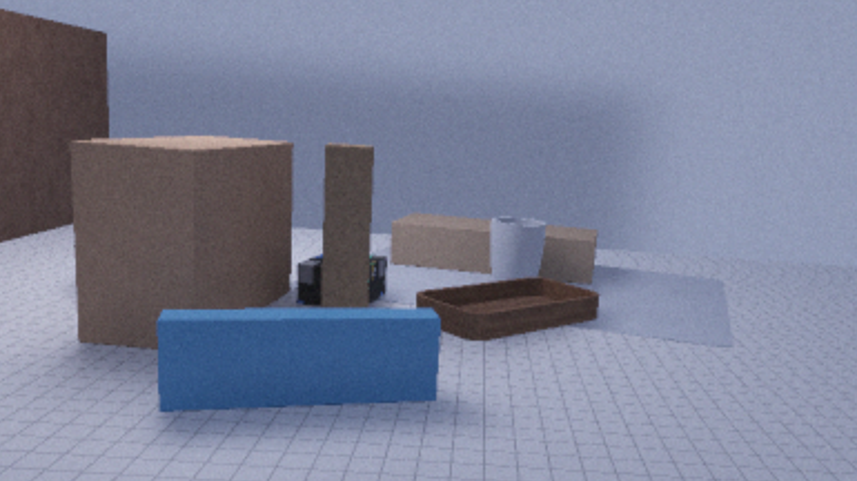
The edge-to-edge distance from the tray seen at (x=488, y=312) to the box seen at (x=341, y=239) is 4.4 cm.
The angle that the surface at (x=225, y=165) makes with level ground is 90°.
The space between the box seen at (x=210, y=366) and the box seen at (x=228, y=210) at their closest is 8.9 cm.
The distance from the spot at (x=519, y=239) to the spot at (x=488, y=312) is 20.6 cm.
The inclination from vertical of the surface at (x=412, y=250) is 0°.
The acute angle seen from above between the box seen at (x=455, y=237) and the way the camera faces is 77°.
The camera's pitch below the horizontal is 9°.
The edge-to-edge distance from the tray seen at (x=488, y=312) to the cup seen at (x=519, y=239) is 3.8 cm.
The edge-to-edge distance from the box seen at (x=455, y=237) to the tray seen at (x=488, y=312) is 10.6 cm.
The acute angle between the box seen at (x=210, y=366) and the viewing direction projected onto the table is 77°.
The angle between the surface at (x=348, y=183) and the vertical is 0°.
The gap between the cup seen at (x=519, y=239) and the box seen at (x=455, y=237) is 1.6 cm.
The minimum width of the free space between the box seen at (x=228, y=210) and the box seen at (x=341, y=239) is 5.8 cm.
